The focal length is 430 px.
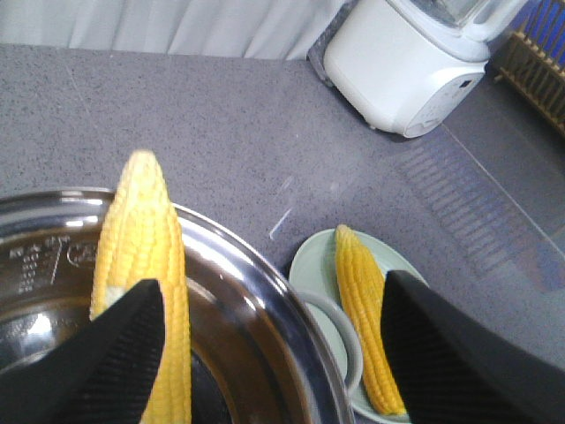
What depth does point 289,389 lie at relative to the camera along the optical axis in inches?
9.62

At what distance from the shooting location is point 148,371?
10.6cm

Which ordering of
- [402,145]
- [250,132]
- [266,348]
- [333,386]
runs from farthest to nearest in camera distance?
[402,145], [250,132], [266,348], [333,386]

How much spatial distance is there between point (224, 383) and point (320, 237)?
0.22 meters

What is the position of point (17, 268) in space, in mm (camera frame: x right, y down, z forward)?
(-133, 40, 230)

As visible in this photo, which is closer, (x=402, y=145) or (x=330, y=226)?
(x=330, y=226)

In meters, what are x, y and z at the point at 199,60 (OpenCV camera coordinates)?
(-0.099, -0.180, 0.605)

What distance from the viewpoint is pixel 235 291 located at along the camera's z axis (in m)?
0.26

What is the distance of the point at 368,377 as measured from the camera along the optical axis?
38.5 centimetres

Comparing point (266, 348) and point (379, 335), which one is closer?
point (266, 348)

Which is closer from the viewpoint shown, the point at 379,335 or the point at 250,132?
the point at 379,335

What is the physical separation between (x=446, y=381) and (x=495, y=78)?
130.2 cm

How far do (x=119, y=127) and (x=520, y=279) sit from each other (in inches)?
23.34

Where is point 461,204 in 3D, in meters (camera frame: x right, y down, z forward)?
(0.304, 0.021, 0.707)

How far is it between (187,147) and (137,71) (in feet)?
0.39

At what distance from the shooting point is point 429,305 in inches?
3.79

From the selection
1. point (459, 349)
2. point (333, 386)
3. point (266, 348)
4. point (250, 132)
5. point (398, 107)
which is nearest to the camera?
point (459, 349)

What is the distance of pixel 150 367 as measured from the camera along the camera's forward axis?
10.7cm

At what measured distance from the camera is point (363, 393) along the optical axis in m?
0.39

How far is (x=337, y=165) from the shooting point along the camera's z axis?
23.93 inches

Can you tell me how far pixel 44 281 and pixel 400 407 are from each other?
0.966 ft

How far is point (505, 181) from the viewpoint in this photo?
84.2 centimetres

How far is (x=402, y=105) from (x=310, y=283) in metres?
0.35
